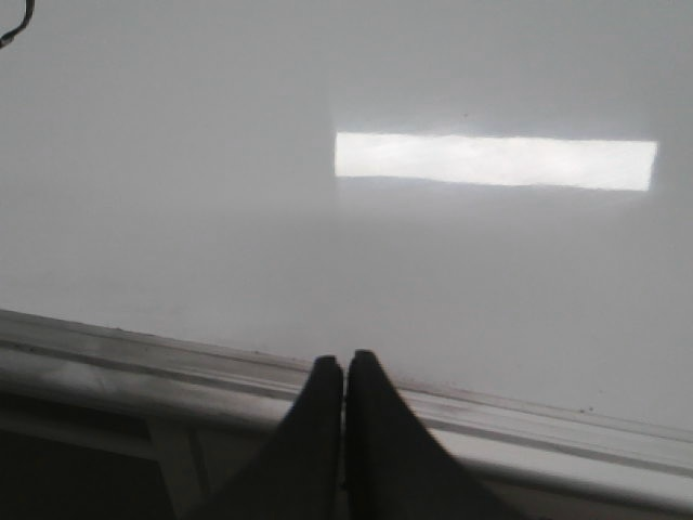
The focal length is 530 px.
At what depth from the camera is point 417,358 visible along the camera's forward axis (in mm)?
164

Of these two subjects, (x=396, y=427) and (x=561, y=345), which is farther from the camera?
(x=561, y=345)

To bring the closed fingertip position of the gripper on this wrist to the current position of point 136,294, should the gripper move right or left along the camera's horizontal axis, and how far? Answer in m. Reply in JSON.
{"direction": "left", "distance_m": 0.070}

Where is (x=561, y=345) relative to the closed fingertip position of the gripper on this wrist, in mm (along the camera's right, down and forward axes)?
(63, -3, 45)

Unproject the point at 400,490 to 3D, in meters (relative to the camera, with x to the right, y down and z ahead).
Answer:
(0.006, 0.030, 0.067)

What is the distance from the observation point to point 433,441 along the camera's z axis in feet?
0.265

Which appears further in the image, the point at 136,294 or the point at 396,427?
the point at 136,294

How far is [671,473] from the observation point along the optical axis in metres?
0.149

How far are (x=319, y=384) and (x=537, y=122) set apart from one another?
124 millimetres

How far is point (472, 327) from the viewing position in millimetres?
165

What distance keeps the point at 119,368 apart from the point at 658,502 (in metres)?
0.169

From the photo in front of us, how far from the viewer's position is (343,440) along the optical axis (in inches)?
4.05

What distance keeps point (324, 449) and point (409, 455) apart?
0.012 meters

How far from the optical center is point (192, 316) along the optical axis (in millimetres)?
172

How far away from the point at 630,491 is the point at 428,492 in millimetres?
114

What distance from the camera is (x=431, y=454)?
76 millimetres

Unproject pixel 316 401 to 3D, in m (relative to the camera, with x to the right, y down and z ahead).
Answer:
(-0.006, 0.026, 0.092)

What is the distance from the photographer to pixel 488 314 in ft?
0.544

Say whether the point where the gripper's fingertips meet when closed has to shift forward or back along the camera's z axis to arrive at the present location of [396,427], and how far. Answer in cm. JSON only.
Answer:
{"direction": "back", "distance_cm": 3.4}

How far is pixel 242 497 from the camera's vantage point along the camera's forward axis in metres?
0.065

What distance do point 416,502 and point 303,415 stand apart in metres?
0.027

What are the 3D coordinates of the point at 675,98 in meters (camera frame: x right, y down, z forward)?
(0.104, -0.048, 0.172)

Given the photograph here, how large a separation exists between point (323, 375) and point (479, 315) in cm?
7.9
